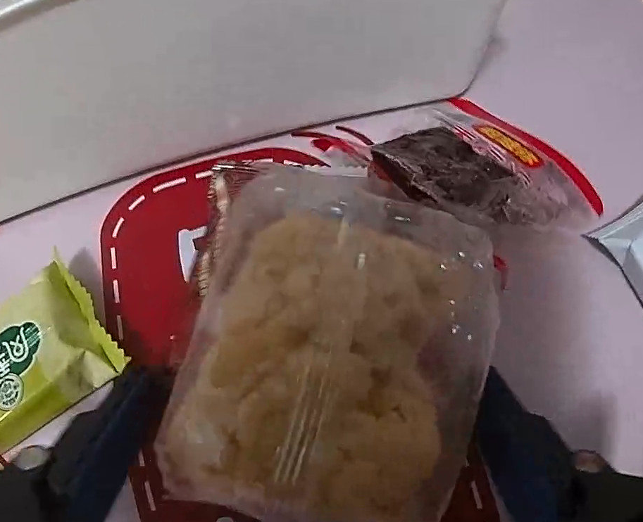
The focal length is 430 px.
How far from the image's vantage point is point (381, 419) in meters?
0.081

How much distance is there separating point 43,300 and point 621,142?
0.259m

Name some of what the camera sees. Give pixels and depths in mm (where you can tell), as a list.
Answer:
- dark brownie pack [456,181]: 134 mm
- green packet [25,364]: 101 mm
- white storage bin [140,62]: 110 mm
- clear-wrapped yellow crumbly cake [331,349]

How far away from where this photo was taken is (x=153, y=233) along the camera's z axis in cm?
14.2

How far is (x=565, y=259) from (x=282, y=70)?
0.121 meters

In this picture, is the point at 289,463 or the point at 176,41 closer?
the point at 289,463

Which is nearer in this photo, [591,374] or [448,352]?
[448,352]

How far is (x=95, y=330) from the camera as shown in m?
0.111

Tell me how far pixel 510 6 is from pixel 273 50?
222 millimetres

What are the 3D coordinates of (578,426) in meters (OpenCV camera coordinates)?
(0.081, 0.052, 0.112)

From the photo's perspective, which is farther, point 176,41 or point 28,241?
point 28,241

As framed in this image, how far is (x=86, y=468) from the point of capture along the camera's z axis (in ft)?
0.219

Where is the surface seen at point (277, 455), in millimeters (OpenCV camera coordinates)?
(-8, 36, 74)

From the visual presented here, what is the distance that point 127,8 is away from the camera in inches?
3.65

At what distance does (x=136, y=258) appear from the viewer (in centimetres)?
13.7

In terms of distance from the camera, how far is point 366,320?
85 millimetres

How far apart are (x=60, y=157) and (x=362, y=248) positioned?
0.111m

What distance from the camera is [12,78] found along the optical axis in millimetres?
93
